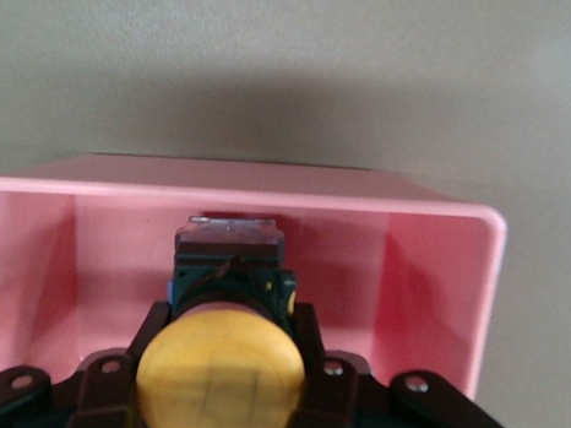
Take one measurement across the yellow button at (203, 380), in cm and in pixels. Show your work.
Actual size ≈ 4.0 cm
Opposite edges: (136, 380), (303, 380)
Size in pixels = 303 - 136 = 167 px
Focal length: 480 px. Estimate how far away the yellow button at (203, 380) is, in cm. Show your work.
Depth = focal length × actual size / size in pixels = 480 × 4.0 / 167 = 11.5 cm
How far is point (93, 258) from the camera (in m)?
0.198
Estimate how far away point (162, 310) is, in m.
0.148
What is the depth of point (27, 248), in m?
0.152
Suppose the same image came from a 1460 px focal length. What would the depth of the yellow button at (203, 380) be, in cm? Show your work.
Depth = focal length × actual size / size in pixels = 1460 × 4.0 / 167 = 35.0 cm
